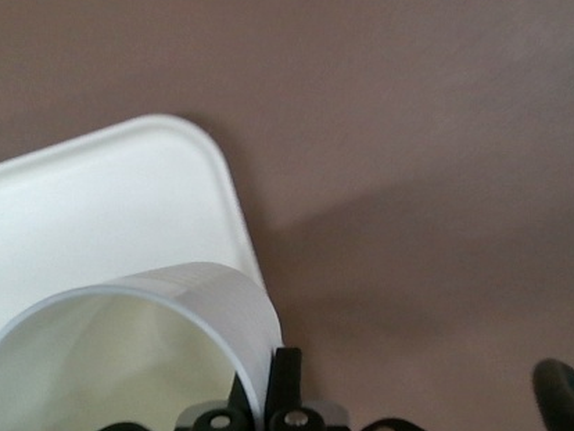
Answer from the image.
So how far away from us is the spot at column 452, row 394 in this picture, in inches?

I'd say 9.9in.

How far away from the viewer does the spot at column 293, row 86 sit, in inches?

Roughly 9.6in.

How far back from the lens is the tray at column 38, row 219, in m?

I'd say 0.258m.

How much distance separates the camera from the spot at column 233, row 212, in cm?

Maybe 24.2cm.

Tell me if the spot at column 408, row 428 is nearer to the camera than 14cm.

Yes.

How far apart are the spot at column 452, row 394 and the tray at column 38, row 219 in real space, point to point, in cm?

Approximately 21.1cm.

